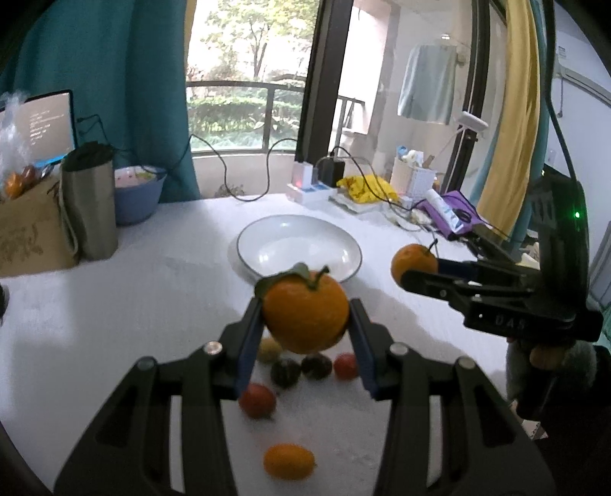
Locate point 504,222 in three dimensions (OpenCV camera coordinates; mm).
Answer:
(1002, -121, 841)

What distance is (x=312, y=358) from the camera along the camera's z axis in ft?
0.63

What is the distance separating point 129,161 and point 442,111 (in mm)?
1756

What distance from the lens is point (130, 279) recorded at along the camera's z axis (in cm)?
24.7

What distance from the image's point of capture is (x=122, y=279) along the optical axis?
0.24m

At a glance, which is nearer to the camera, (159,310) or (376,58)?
(159,310)

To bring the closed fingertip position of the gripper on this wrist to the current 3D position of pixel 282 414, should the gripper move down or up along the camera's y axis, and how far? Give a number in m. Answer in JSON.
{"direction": "down", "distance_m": 0.108}

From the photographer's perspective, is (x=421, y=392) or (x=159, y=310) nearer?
(x=421, y=392)

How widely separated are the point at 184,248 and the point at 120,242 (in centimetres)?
12.6

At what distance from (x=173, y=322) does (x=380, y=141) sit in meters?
2.42

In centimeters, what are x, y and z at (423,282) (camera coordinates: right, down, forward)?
(9.2, 2.8, 16.1)

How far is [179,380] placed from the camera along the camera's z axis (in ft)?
0.20

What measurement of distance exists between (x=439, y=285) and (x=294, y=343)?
11.4 centimetres

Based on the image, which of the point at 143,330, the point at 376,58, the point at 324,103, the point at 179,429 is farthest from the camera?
the point at 376,58

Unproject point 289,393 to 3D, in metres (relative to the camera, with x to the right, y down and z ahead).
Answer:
(-0.013, 0.131, 0.179)

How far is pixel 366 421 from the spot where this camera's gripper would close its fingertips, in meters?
0.14

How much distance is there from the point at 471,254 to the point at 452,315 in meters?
0.23

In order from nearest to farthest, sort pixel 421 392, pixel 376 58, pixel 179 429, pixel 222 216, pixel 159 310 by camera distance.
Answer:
pixel 421 392
pixel 179 429
pixel 159 310
pixel 222 216
pixel 376 58

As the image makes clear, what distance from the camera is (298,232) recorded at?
15.40 inches

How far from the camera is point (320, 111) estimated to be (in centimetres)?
53.2

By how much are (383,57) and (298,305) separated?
8.293 feet

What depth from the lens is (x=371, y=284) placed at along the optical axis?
1.052ft

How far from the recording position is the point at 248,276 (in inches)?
11.80

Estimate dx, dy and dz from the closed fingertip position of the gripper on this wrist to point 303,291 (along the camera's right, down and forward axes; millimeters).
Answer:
(0, -15, -27)

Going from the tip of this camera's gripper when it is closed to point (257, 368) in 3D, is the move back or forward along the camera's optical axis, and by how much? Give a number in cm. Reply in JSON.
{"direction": "forward", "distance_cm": 6.5}

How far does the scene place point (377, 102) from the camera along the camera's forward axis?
1893mm

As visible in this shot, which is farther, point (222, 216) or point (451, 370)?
point (222, 216)
